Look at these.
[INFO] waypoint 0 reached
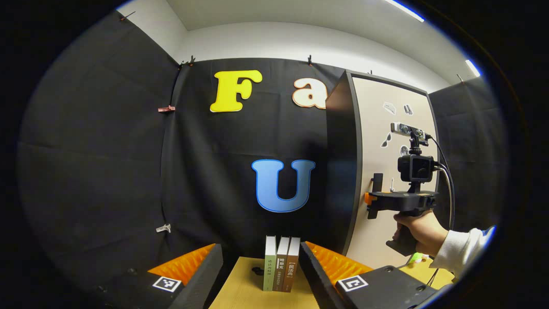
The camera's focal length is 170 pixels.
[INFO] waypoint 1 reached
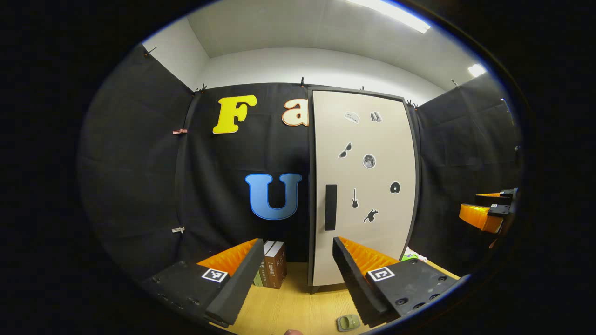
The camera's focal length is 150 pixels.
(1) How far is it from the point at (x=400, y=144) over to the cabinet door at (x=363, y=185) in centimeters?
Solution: ~21.2 cm
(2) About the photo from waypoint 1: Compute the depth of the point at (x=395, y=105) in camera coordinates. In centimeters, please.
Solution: ~41.3 cm
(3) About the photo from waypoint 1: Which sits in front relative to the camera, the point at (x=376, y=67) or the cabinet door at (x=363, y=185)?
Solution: the cabinet door at (x=363, y=185)
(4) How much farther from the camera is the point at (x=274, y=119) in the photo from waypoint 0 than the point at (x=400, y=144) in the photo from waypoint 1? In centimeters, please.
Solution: 45.0 cm
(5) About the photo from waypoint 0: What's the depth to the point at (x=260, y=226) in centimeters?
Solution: ~78.6 cm
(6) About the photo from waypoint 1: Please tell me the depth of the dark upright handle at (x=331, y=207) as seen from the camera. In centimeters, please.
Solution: ~39.2 cm
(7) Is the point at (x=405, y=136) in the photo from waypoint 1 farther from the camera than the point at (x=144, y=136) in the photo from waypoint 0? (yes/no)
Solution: no
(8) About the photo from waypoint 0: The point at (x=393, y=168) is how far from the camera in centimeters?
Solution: ~39.5 cm
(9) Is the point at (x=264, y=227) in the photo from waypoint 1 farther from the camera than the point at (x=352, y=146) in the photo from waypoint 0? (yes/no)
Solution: yes
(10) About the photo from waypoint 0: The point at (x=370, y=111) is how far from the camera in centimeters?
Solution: ~41.7 cm
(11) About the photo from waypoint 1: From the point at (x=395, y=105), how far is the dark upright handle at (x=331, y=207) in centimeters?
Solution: ~47.4 cm
